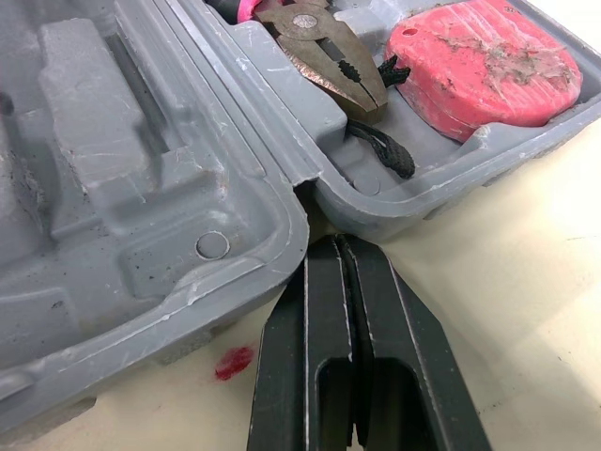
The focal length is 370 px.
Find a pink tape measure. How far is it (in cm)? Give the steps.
Pixel: (483, 52)
Edges: (397, 85), (566, 50)
Size in the image = √((566 − 397)² + (85 − 50)²) = 173 px
True size ≈ 5.6 cm
Depth = focal length × true size / size in the image = 370 × 5.6 / 173 = 12.0 cm
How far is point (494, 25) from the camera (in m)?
0.123
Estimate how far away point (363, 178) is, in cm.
10.9
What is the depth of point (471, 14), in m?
0.126
